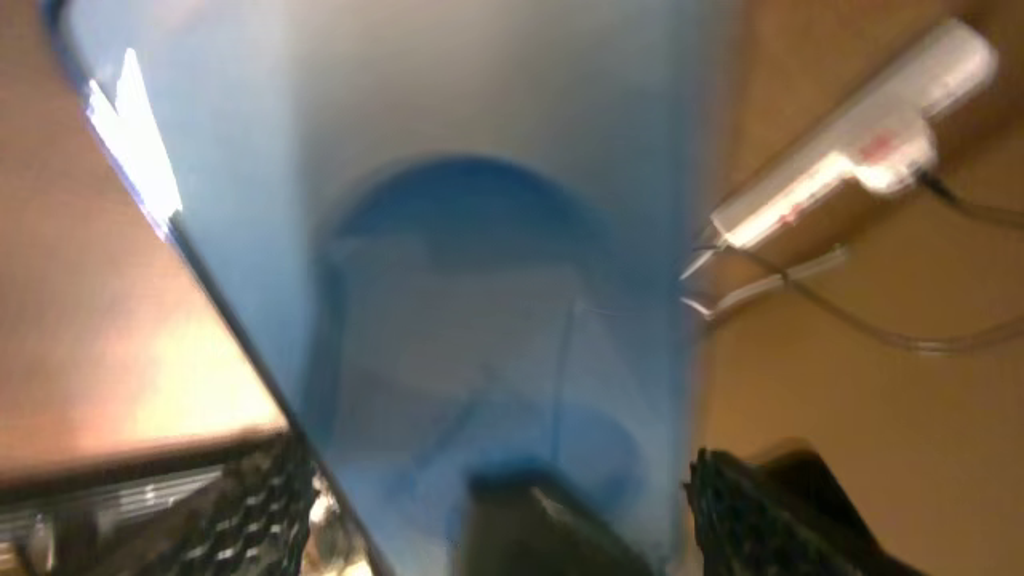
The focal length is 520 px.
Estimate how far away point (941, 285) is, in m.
0.648
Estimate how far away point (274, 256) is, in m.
0.247
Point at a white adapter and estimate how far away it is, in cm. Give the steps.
Pixel: (872, 143)
Edges: (832, 115), (895, 191)
Apparent size = √((895 - 832)² + (191 - 115)²) = 99 px
Physical size ≈ 7.3 cm
Depth = focal length × physical size / apparent size = 520 × 7.3 / 99 = 38.3 cm
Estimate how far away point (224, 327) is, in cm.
28.6
